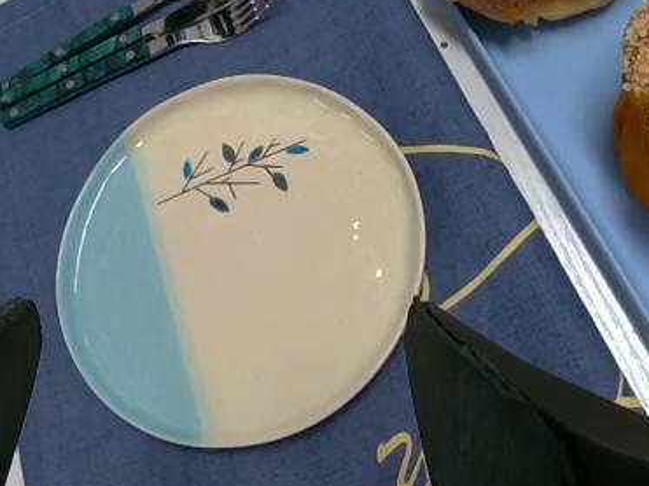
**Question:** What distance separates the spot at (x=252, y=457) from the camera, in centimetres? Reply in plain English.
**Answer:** The spot at (x=252, y=457) sits 33.3 centimetres from the camera.

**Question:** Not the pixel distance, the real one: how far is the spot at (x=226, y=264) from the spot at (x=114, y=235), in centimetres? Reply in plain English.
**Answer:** The real-world distance between the spot at (x=226, y=264) and the spot at (x=114, y=235) is approximately 7.5 centimetres.

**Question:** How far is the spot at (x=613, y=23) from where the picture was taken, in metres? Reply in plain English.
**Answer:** Along the camera's viewing axis, the spot at (x=613, y=23) is 0.364 metres out.

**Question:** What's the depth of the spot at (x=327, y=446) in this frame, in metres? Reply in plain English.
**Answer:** The depth of the spot at (x=327, y=446) is 0.327 metres.

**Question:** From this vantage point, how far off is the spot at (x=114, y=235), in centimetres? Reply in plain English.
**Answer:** From the lens, the spot at (x=114, y=235) is about 39.1 centimetres away.

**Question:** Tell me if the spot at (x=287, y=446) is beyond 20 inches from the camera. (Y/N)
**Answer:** N.

